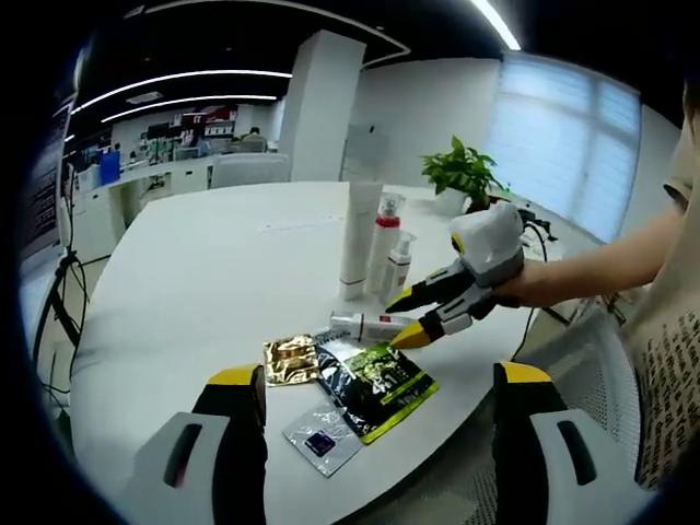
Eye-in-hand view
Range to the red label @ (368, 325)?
Somewhere near 0.284 meters.
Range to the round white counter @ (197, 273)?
Somewhere near 0.336 meters.
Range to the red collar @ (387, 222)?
Somewhere near 0.344 meters.
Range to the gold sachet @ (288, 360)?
Somewhere near 0.239 meters.
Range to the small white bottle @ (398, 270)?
Somewhere near 0.332 meters.
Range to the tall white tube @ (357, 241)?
Somewhere near 0.319 meters.
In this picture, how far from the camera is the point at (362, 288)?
I'd estimate 0.376 meters.
